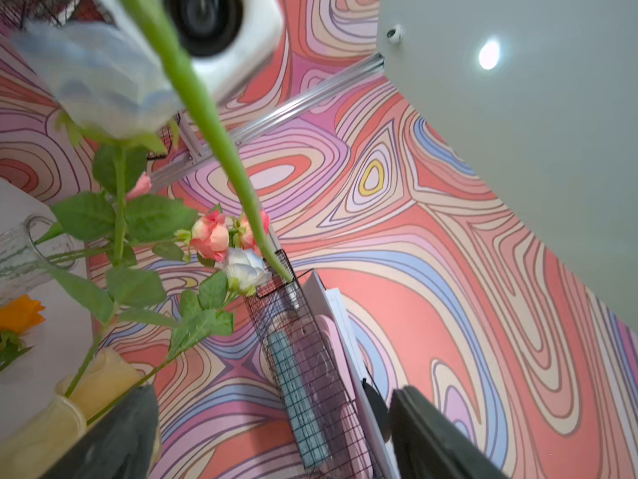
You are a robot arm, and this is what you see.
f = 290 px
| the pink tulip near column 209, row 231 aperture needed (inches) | 2.0 |
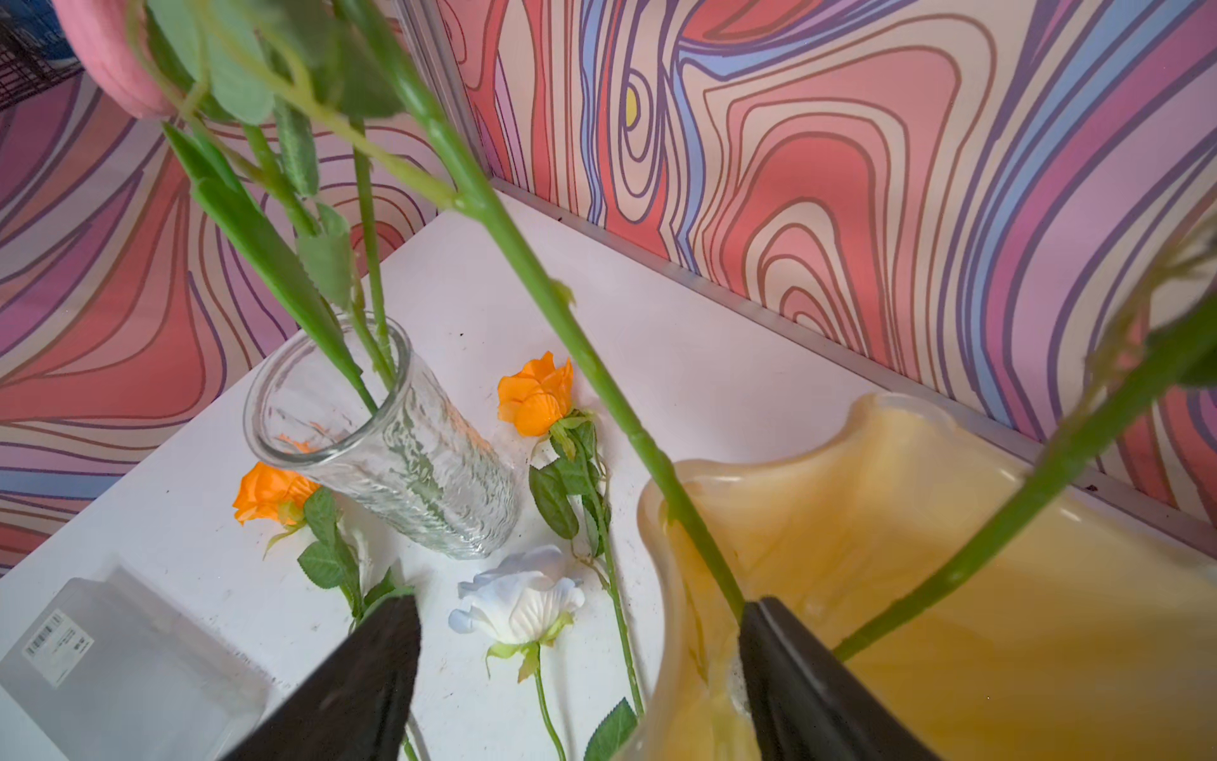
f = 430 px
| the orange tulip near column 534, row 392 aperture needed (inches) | 2.4 |
